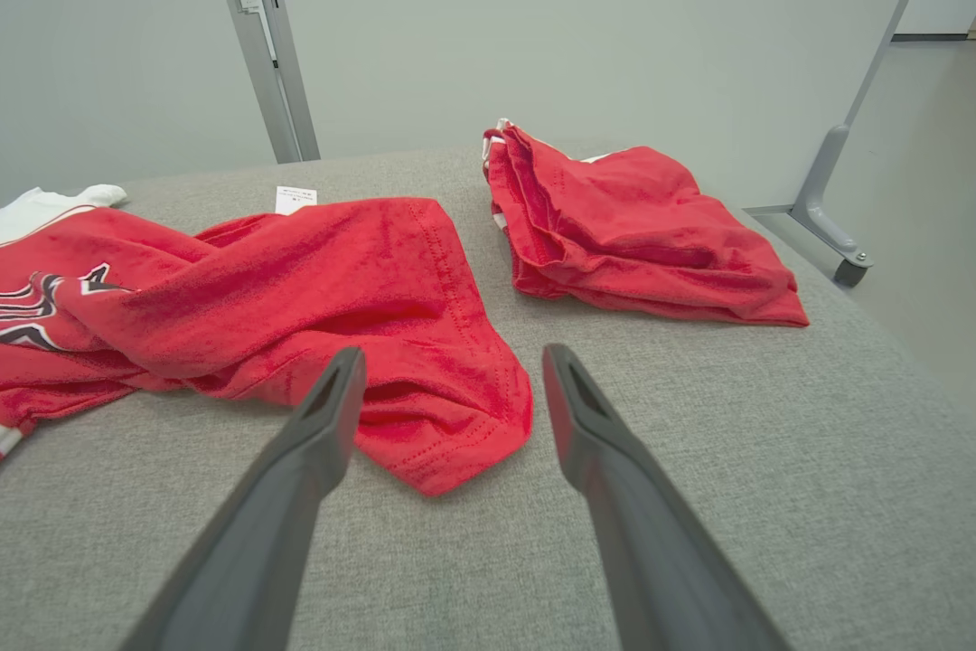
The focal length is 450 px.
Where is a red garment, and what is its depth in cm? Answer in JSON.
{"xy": [628, 242], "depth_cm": 22.8}
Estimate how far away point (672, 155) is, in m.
0.82
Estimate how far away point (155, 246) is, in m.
0.27
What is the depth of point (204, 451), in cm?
19.5
